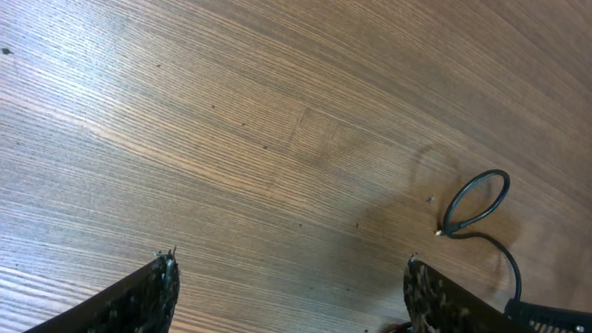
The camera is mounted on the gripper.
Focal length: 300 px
Prompt: What distance separates the point at (x=193, y=297) from the camera, in m? Answer in JSON.
Response: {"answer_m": 0.283}

Prompt: Need depth of the point at (x=400, y=154) from the camera. Answer in m. Answer in JSON.
Response: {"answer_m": 0.323}

Prompt: Check whether the distance from the camera to the point at (x=123, y=267) is below 0.1 m. Answer in JSON.
Response: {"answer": false}

Prompt: Quick one: depth of the point at (x=487, y=37), in m? Answer in JSON.
Response: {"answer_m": 0.334}

Prompt: What is the distance between the camera and the point at (x=324, y=95), in m? Answer in JSON.
Response: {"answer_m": 0.292}

Prompt: Which is the closer of the two, the point at (x=16, y=56) or the point at (x=544, y=168)? Answer in JSON.
Response: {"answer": "point at (x=16, y=56)"}

Prompt: Checking: how far is the point at (x=544, y=168) from the point at (x=487, y=37), in m? Answer in JSON.
Response: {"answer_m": 0.189}

